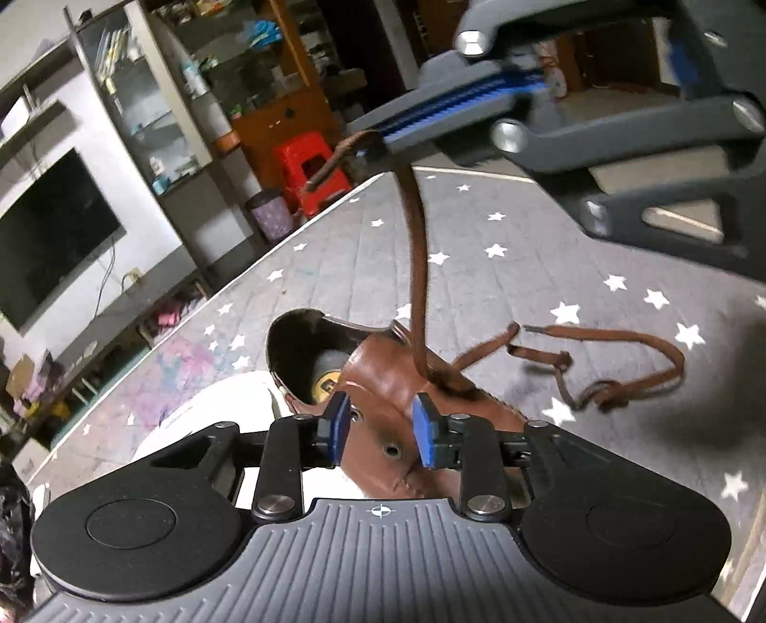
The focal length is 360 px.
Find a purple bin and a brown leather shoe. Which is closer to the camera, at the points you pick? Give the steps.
Purple bin: pixel (271, 216), depth ≈ 196.1 cm
Brown leather shoe: pixel (383, 383), depth ≈ 20.0 cm
Comparison: 20.0 < 196.1
Answer: brown leather shoe
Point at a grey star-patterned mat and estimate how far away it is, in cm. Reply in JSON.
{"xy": [526, 249], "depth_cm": 36.9}
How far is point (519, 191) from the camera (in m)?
0.463
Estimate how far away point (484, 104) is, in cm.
7.8
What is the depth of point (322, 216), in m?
0.603
